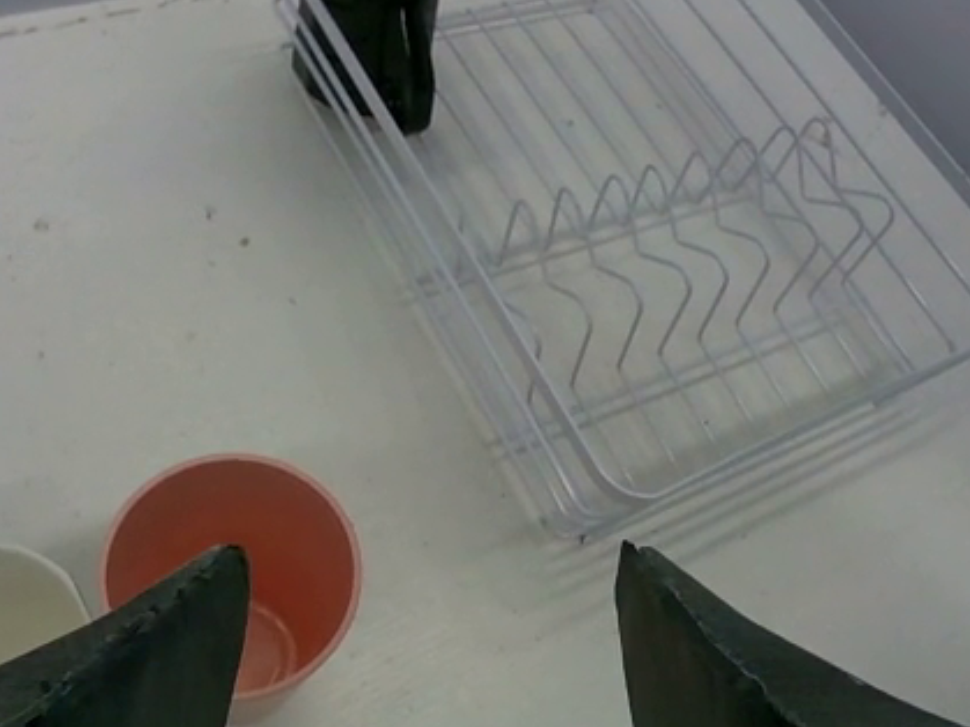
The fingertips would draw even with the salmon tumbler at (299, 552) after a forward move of 0.13 m.
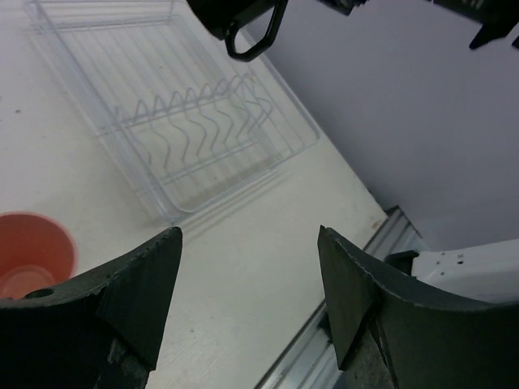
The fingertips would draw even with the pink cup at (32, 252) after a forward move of 0.10 m.
